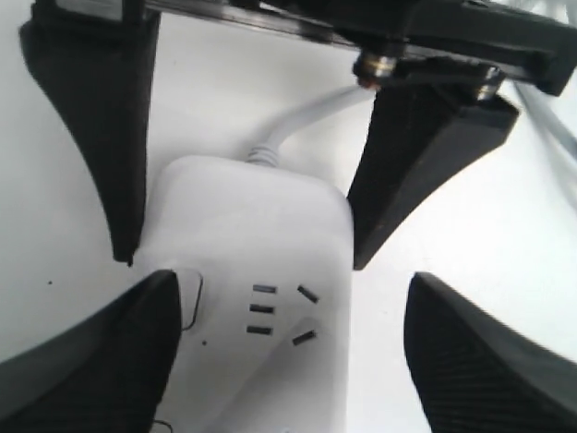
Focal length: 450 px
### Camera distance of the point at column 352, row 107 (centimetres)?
21.1 centimetres

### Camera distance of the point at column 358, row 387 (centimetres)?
16.8 centimetres

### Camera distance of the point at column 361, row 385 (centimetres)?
16.8 centimetres

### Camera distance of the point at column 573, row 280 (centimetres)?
20.7 centimetres

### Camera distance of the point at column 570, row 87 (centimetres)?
25.0 centimetres

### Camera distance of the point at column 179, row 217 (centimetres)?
14.2 centimetres

